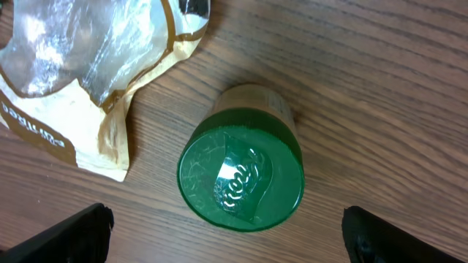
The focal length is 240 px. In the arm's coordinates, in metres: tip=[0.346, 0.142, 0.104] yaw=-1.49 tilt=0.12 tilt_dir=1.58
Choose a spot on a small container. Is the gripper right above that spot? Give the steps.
Small container: pixel (241, 169)
Going straight down, the gripper lands at: (238, 180)
Offset right in the image ≈ 0.001 m
Offset up in the image ≈ 0.006 m
Image right, in the arm's axes = (cos(yaw), sin(yaw)) = (cos(-1.49), sin(-1.49)) = (0.081, -0.997)
Image up, in the arm's axes = (-sin(yaw), cos(yaw)) = (0.997, 0.081)
Move = offset right × image right + offset up × image up = 0.001 × (0.081, -0.997) + 0.006 × (0.997, 0.081) = (0.006, -0.001) m
Target = tip + move = (0.346, 0.142) + (0.006, -0.001) = (0.352, 0.141) m
Length of the move = √(0.006² + (-0.001)²) = 0.006 m
Lined up (within 0.02 m)? 0.006 < 0.02, so yes
